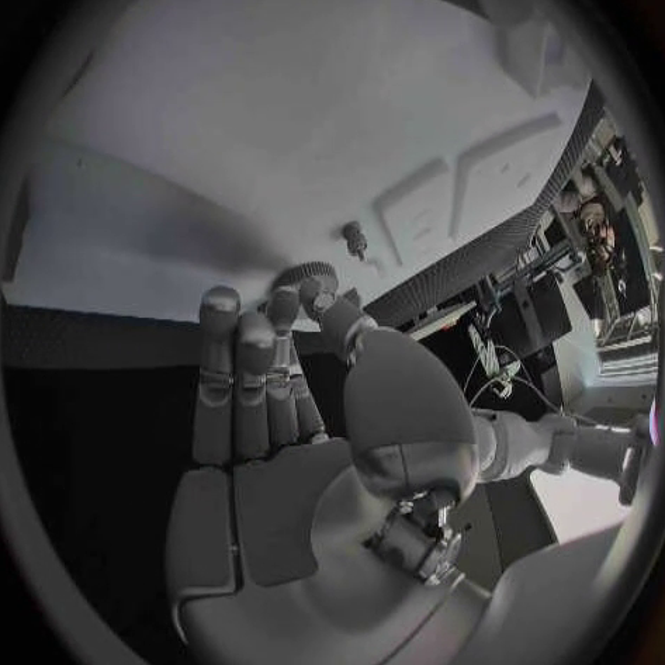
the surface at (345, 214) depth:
0.108 meters
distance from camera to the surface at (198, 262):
0.092 meters
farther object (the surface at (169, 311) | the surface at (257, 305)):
the surface at (257, 305)
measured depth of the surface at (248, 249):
0.103 meters
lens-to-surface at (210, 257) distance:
0.094 meters
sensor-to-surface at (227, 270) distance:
0.110 meters
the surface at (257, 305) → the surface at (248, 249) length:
0.068 meters
